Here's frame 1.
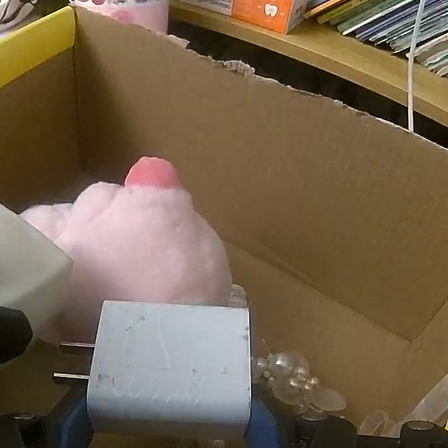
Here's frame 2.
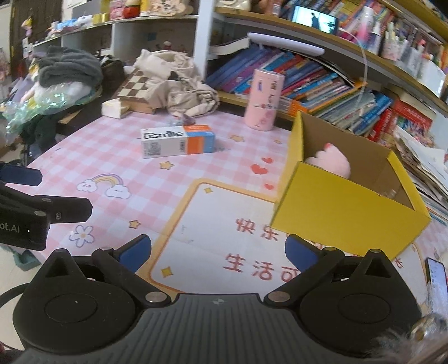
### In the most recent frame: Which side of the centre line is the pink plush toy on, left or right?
right

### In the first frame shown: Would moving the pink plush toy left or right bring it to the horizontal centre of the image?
right

